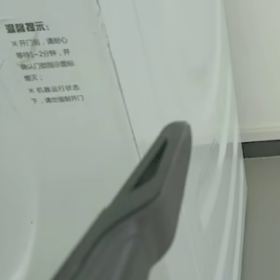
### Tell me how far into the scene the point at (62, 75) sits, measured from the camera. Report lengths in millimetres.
Maybe 247 millimetres.

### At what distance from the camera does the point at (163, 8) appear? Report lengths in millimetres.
Somewhere near 338 millimetres.

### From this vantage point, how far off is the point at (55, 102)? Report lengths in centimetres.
The camera is 25.8 centimetres from the point at (55, 102).

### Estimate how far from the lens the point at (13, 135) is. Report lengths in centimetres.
Approximately 30.1 centimetres.

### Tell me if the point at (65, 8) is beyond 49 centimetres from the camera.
no

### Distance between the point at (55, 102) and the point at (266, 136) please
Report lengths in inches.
I get 29.5 inches.

